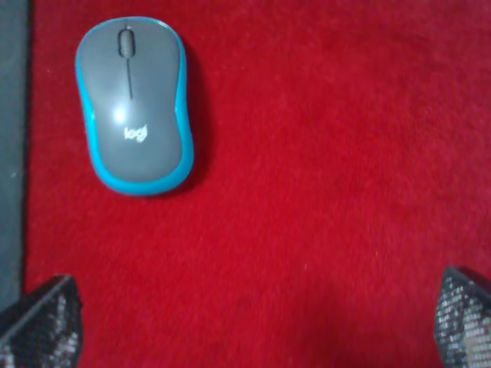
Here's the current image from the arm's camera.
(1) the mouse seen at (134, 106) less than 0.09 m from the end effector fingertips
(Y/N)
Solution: N
